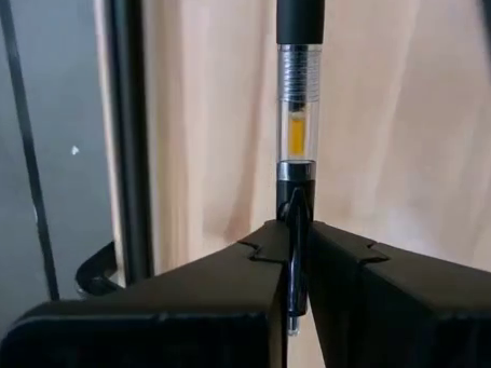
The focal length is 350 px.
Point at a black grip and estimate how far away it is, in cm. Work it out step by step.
Location: (294, 2)
Opposite edges: (277, 13), (323, 13)
Apparent size = 323 - 277 = 46 px
Physical size ~ 1.2 cm
Depth = focal length * physical size / apparent size = 350 * 1.2 / 46 = 9.1 cm
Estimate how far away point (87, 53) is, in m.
1.445
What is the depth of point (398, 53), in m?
0.203
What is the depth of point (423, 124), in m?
0.212
